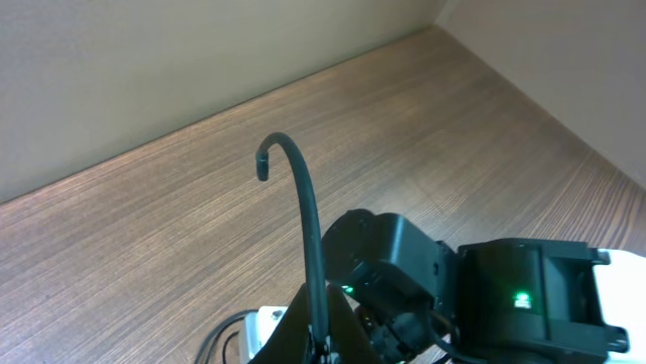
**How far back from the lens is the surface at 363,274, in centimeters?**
20.3 cm

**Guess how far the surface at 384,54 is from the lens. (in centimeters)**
77.9 cm

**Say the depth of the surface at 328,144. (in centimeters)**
59.4 cm

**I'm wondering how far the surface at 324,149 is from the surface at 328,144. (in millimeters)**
16 mm

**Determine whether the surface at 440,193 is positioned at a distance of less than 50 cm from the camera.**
no

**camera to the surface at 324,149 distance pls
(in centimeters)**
58.4 cm

